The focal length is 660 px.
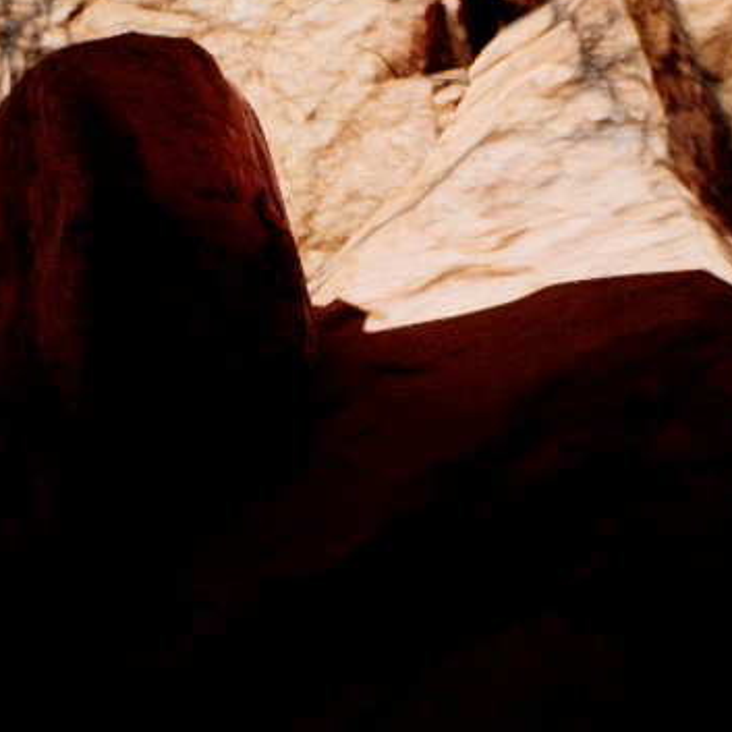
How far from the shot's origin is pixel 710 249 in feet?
22.8

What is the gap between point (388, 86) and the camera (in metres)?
14.2

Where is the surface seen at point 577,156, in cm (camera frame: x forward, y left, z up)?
(1073, -320, 325)

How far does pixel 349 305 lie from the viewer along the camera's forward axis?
7813 mm

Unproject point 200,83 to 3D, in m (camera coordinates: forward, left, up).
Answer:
(4.88, 1.26, 2.12)

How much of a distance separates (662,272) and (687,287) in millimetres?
464

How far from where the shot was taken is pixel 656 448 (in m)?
3.92

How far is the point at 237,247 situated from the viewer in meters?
4.28

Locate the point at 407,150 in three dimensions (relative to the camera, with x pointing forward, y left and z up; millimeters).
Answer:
(12999, -728, 4175)

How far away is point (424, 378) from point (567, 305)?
1.44 metres

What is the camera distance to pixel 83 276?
404 centimetres

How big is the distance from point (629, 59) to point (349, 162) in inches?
199

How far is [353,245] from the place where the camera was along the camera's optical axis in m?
11.1

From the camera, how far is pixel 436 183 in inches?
437

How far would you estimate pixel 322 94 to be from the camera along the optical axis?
538 inches
